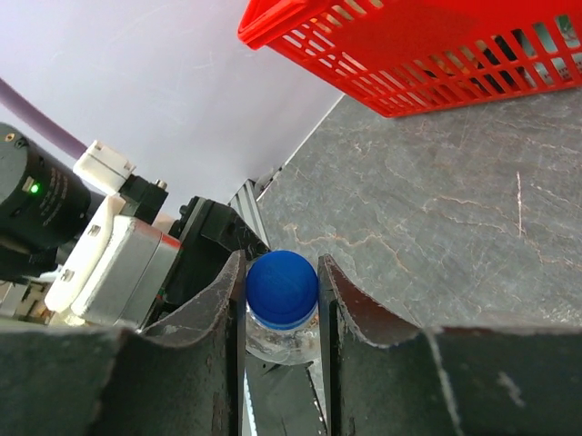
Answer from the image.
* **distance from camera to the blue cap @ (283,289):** 0.13m
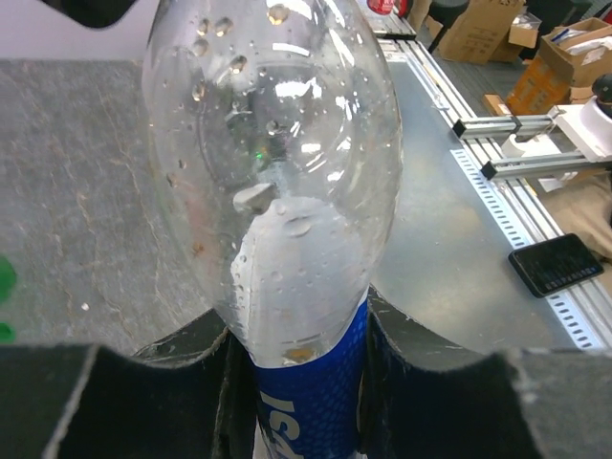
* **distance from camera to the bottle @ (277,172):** 0.06m
